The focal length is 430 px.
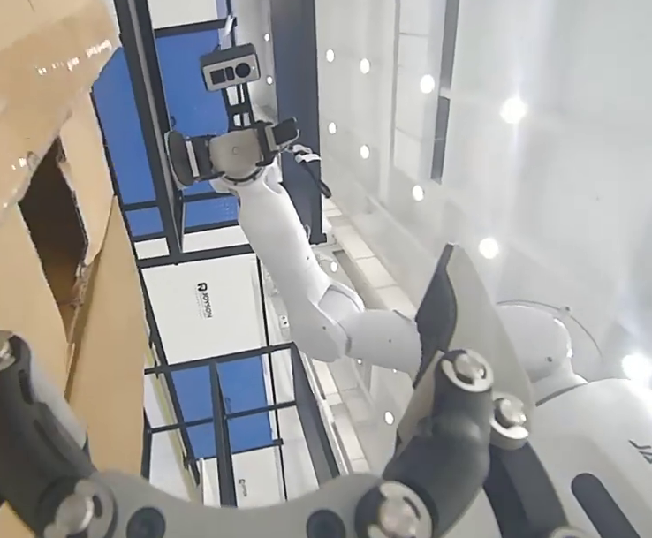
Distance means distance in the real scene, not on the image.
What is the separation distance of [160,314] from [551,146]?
381.1 centimetres

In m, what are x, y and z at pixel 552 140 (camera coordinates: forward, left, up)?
(4.108, -2.025, 1.166)

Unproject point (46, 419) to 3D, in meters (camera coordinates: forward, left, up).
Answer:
(0.066, 0.047, -0.026)

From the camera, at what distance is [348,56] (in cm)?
560.6

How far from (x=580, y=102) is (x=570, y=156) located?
0.472 meters

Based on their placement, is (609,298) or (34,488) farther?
(609,298)

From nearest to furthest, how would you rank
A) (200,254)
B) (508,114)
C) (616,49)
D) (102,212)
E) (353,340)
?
1. (102,212)
2. (353,340)
3. (200,254)
4. (616,49)
5. (508,114)

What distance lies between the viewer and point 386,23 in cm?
495.4

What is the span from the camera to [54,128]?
0.125m

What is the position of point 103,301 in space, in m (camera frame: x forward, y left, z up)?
(0.253, 0.141, -0.022)

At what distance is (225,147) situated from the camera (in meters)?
0.445

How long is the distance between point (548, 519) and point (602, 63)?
4.476 metres

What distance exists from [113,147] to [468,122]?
142.40 inches

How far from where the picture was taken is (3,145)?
91 mm

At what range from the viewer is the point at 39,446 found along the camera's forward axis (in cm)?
6.2

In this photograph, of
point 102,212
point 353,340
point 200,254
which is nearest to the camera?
point 102,212

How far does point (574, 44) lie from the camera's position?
146.26 inches

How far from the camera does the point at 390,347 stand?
667mm

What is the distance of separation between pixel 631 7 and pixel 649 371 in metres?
3.002

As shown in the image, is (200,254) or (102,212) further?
(200,254)

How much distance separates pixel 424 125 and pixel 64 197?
17.163 ft

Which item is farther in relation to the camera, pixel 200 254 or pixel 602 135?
pixel 602 135

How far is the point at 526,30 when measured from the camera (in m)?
3.840
